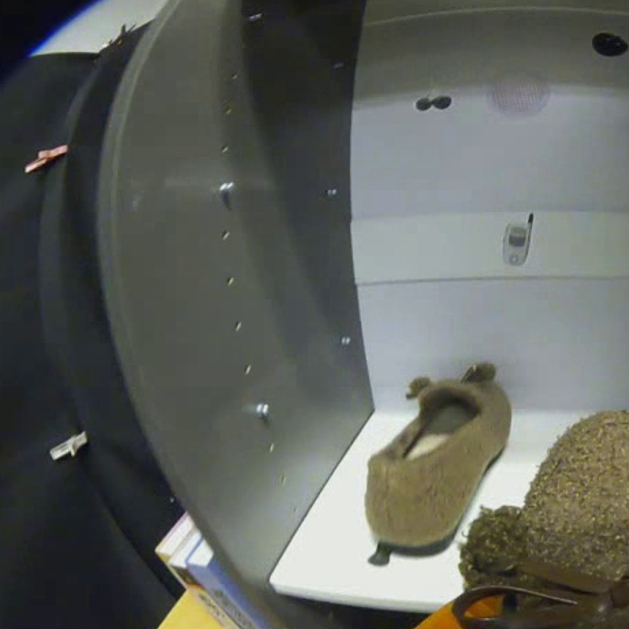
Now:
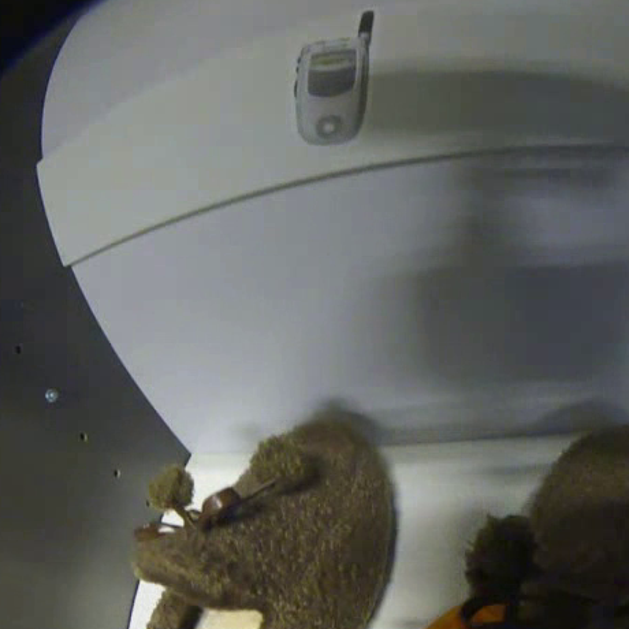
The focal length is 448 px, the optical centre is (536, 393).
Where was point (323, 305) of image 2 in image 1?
[501, 323]
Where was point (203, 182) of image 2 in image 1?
[467, 263]
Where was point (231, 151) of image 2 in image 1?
[483, 255]
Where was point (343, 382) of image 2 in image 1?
[496, 360]
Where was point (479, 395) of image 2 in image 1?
[554, 374]
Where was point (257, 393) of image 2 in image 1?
[448, 362]
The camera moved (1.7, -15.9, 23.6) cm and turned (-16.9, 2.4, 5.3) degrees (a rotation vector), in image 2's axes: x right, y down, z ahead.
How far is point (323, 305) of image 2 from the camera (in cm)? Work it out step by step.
Match in image 1: (501, 323)
Lens distortion: too large to triangulate
Depth by eye ≈ 15.6 cm
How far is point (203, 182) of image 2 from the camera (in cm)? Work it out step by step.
Match in image 1: (467, 263)
Lens distortion: too large to triangulate
Depth by eye ≈ 10.6 cm
